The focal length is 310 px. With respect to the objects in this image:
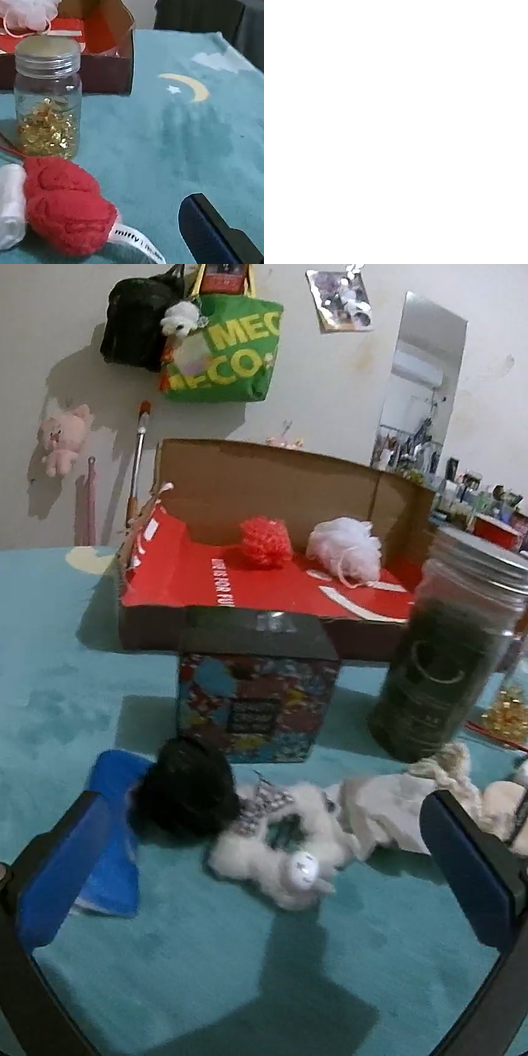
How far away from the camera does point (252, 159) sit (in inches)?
9.62

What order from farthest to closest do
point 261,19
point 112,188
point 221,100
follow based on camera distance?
1. point 261,19
2. point 221,100
3. point 112,188

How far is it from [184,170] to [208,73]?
194 millimetres

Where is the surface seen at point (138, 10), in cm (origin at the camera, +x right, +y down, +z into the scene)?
(4.9, -54.9, 135.7)

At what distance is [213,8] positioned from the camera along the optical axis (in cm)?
88.2

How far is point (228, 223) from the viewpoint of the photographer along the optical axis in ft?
0.608

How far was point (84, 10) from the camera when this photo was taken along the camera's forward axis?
48.1 centimetres

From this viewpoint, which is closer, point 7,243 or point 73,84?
point 7,243

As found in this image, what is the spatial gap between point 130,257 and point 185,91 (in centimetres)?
21.0

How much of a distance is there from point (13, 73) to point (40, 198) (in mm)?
159

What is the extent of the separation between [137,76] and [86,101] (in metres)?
0.084

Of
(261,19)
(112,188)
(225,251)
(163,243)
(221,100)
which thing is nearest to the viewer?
(225,251)

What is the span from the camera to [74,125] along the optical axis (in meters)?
0.203

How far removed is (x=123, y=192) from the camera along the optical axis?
7.68 inches

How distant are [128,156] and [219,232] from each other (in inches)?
5.42

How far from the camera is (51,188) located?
0.147 meters

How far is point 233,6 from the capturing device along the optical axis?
769 millimetres

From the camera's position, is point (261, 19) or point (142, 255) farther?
point (261, 19)

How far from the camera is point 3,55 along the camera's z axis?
24.1 centimetres

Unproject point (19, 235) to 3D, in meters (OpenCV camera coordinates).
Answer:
(-0.053, 0.052, 0.139)

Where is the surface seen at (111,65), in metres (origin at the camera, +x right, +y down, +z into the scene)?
(-0.017, -0.059, 0.271)

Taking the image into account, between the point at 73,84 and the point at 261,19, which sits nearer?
the point at 73,84

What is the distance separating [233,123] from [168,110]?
0.066 meters
